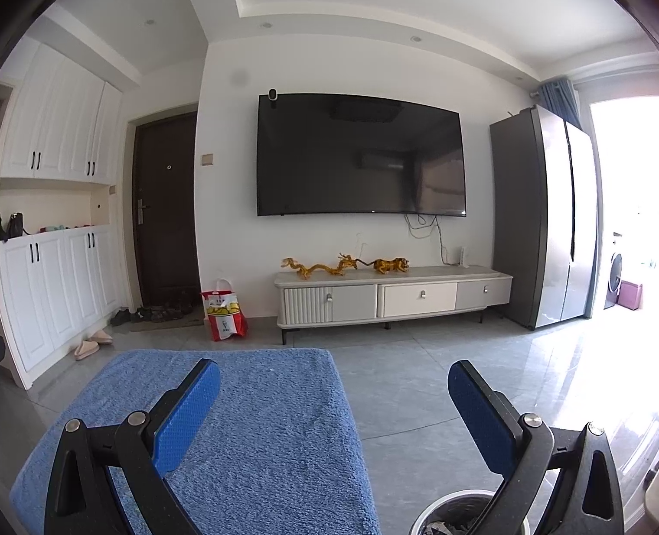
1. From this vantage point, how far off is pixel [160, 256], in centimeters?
232.5 cm
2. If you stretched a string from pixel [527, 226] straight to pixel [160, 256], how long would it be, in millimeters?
3290 mm
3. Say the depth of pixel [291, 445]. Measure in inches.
12.8 in
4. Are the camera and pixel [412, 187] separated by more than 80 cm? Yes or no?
yes
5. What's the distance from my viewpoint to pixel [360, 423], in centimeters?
91.9 cm
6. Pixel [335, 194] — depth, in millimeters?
1755 mm
